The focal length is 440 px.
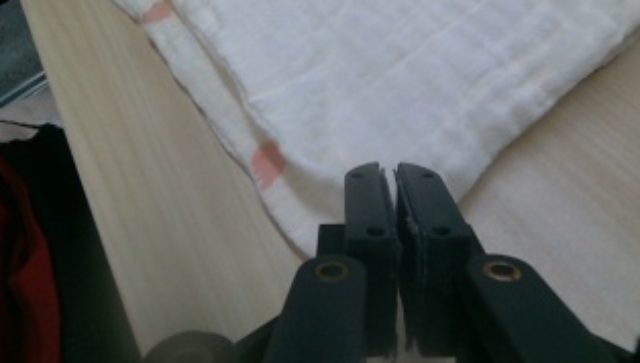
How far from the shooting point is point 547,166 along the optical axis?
0.123 meters

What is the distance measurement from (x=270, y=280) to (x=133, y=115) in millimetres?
92

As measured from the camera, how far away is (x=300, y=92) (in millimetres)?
151

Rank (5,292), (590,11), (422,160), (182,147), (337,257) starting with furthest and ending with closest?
(5,292)
(182,147)
(590,11)
(422,160)
(337,257)

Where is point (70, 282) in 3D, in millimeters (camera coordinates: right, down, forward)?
(-112, 45, 208)

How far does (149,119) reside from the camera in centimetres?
17.2

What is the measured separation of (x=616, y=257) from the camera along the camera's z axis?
107 mm

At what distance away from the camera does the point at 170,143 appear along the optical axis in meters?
0.164

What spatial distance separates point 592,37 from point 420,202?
94 millimetres

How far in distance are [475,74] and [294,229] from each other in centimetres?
7.1

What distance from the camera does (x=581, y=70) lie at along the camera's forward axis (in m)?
0.128

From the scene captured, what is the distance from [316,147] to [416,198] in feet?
0.150

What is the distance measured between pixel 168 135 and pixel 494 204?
0.116 metres

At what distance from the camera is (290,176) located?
0.139 metres

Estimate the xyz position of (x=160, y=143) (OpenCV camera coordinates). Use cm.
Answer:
(-5.8, -1.4, 16.5)

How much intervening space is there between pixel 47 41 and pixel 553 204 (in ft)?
0.741

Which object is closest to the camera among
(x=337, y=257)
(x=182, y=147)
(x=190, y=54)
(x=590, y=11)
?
(x=337, y=257)

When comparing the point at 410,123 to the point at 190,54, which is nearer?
the point at 410,123

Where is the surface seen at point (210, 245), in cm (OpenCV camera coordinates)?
(-3.3, 2.0, 14.0)

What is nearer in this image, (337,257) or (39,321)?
(337,257)

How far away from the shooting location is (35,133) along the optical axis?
0.309 m

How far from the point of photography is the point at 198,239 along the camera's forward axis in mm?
142

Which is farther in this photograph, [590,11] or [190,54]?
[190,54]
